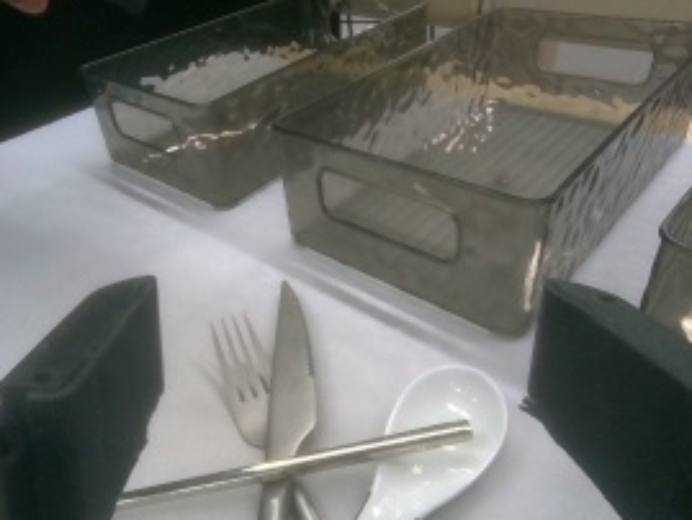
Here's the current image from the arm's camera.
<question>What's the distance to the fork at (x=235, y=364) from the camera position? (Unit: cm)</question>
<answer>26.6 cm</answer>
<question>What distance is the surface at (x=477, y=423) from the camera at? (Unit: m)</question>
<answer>0.226 m</answer>
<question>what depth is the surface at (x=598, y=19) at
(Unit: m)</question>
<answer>0.415 m</answer>
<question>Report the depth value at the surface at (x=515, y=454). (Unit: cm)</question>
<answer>22.2 cm</answer>
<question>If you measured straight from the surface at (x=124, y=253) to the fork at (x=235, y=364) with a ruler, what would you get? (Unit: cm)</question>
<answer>13.0 cm</answer>
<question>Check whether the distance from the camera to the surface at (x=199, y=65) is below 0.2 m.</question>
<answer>no</answer>
